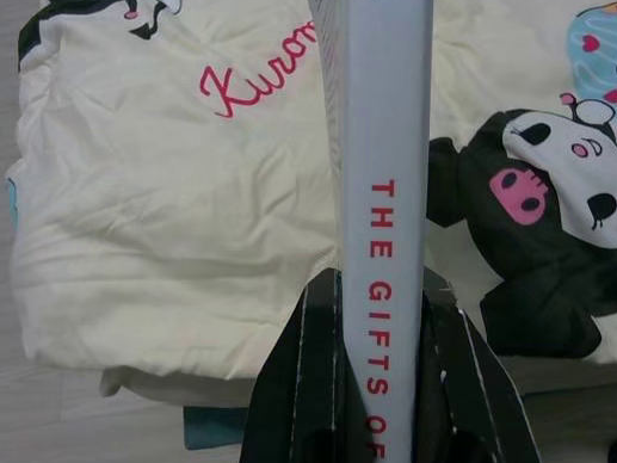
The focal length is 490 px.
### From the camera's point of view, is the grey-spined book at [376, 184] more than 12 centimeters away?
No

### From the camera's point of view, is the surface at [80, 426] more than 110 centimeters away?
No

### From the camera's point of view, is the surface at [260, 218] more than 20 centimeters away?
Yes

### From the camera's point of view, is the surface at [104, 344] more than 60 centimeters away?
No

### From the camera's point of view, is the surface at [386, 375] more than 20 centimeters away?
No

